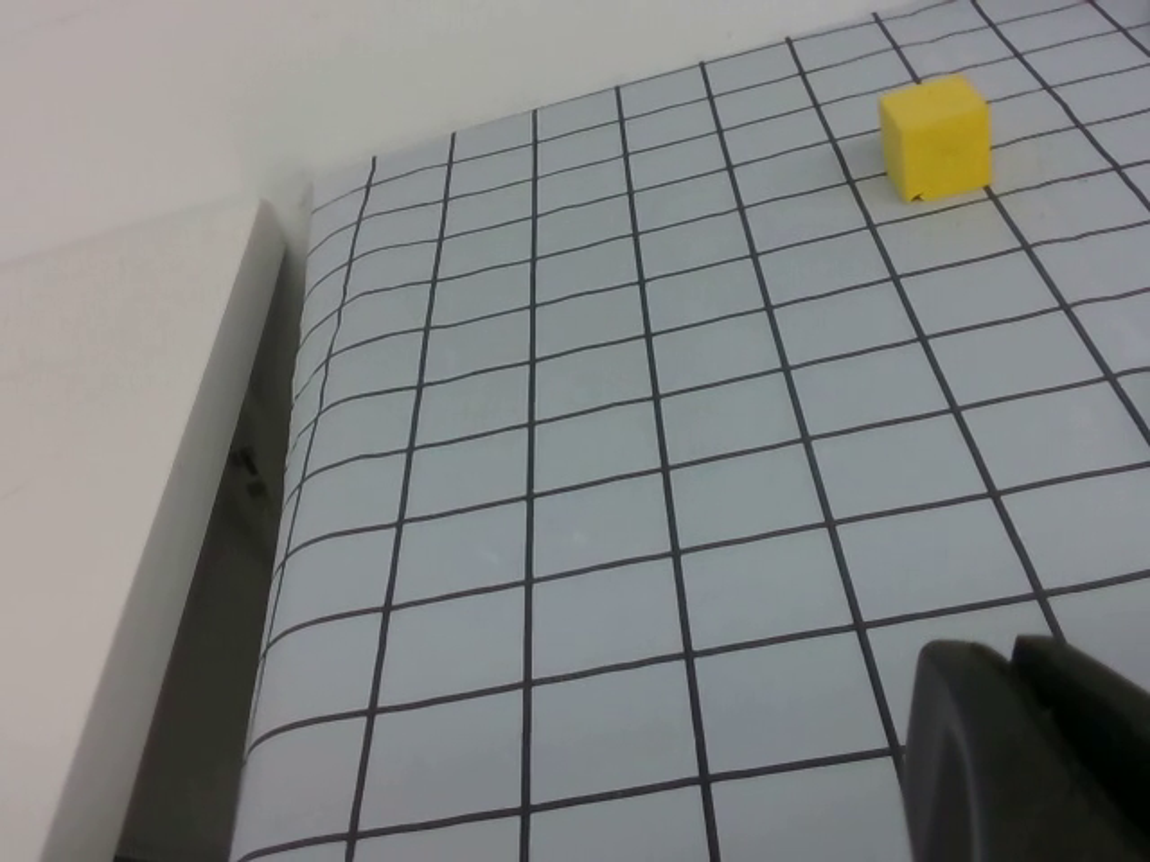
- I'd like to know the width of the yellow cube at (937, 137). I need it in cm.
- I'd say 4.4 cm.
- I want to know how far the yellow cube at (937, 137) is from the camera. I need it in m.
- 0.440 m or so.
